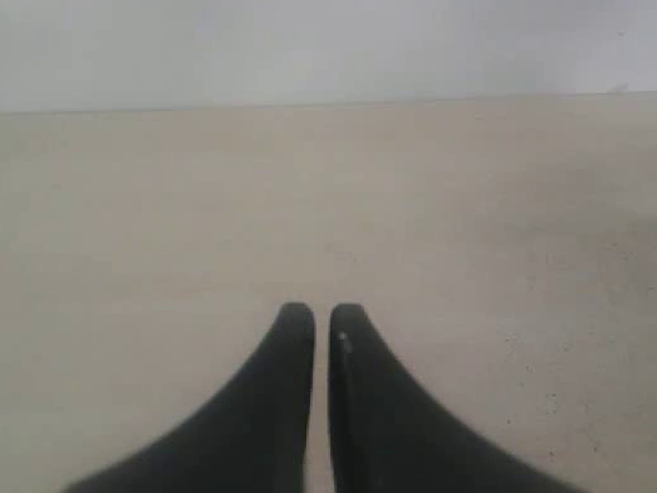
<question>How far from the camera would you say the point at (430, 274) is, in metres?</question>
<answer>Approx. 0.408 metres.</answer>
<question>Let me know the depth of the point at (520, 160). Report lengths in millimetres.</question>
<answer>Approx. 546 millimetres.</answer>
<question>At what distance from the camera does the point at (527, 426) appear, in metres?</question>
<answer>Approx. 0.312 metres.</answer>
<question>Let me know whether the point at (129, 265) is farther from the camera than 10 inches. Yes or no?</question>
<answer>Yes.</answer>
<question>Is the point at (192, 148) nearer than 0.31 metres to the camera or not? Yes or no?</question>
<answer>No.</answer>
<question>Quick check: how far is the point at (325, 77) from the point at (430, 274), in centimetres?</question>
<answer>Approx. 32.2 centimetres.</answer>
